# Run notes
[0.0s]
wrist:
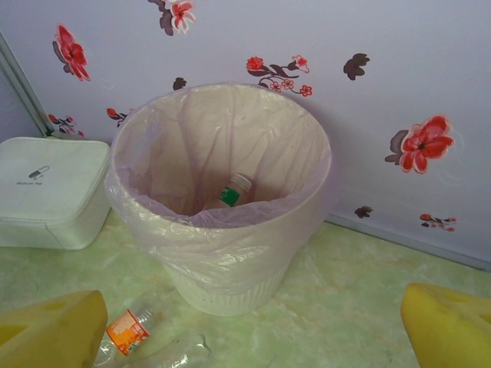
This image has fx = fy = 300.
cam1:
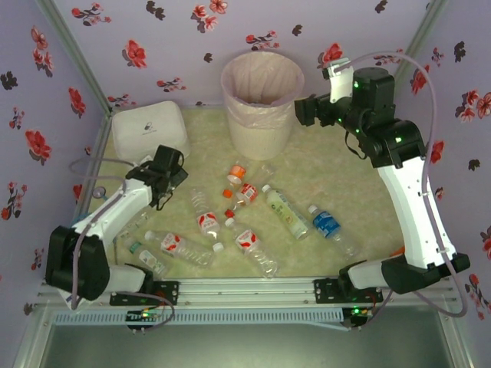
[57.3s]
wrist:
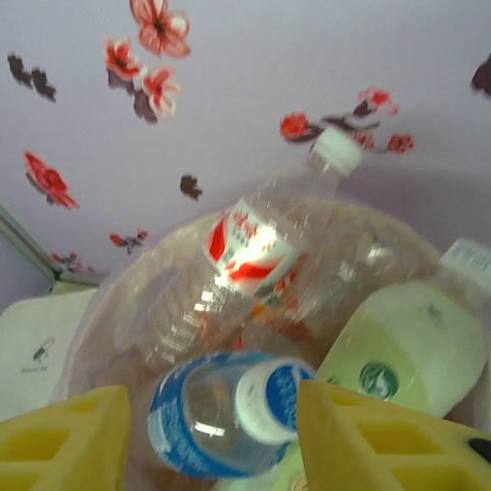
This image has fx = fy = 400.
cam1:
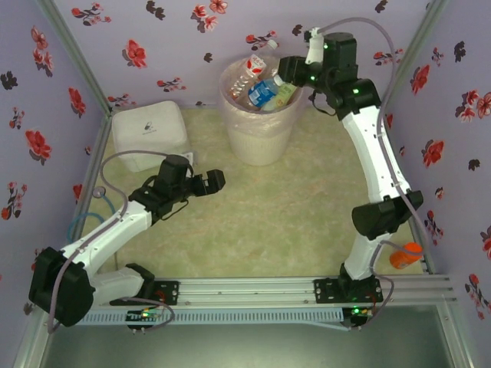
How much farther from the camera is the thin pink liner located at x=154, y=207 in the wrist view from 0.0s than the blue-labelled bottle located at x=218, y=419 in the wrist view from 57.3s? 4.6 inches
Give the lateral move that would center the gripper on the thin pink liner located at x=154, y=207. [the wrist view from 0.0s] left 3.6 inches
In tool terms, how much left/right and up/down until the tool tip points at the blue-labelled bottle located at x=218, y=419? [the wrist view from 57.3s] right 0.1 inches / down 2.7 inches
